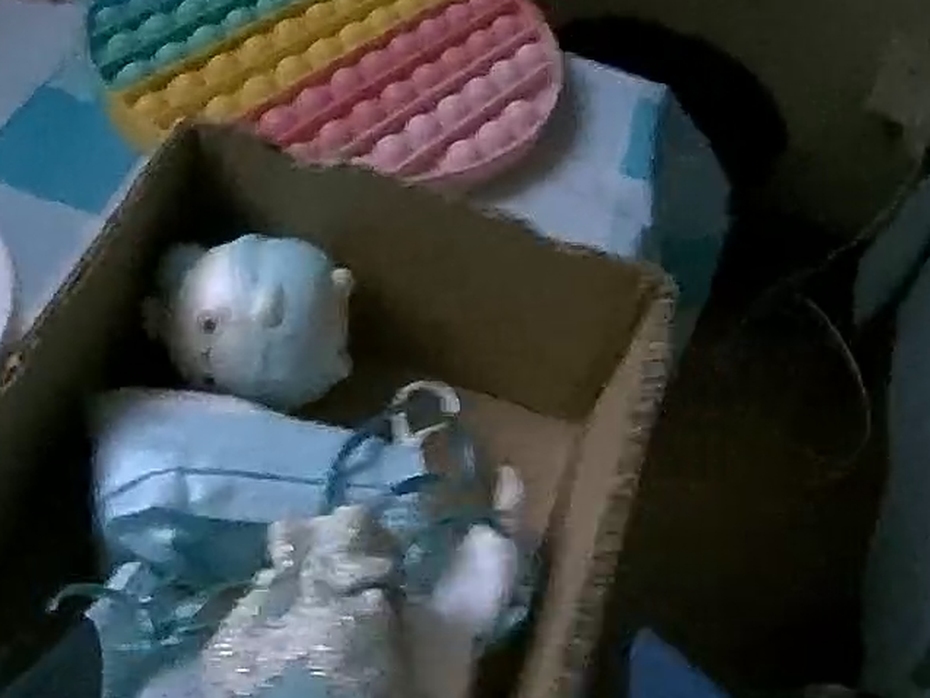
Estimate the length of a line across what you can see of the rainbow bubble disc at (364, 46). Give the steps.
Physical size ≈ 18.9 cm
Endpoints: (88, 12), (557, 70)
Size in the image = √((557 - 88)² + (70 - 12)²) = 473 px
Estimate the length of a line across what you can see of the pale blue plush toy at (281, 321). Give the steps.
Physical size ≈ 5.0 cm
Endpoints: (159, 287), (349, 341)
Size in the image = √((349 - 159)² + (341 - 287)²) = 198 px
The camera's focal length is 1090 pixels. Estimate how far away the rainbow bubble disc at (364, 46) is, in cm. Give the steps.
Distance from the camera = focal length · physical size / size in the image = 1090 · 18.9 / 473 = 43.6 cm
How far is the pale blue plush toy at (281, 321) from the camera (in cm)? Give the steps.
Distance from the camera = focal length · physical size / size in the image = 1090 · 5.0 / 198 = 27.5 cm
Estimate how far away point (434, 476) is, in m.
0.25
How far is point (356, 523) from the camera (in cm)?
20.6
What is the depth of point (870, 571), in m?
0.81
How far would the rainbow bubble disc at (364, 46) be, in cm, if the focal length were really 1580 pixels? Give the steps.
Distance from the camera = focal length · physical size / size in the image = 1580 · 18.9 / 473 = 63.1 cm
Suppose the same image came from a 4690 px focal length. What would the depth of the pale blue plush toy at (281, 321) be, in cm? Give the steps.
Distance from the camera = focal length · physical size / size in the image = 4690 · 5.0 / 198 = 118.4 cm
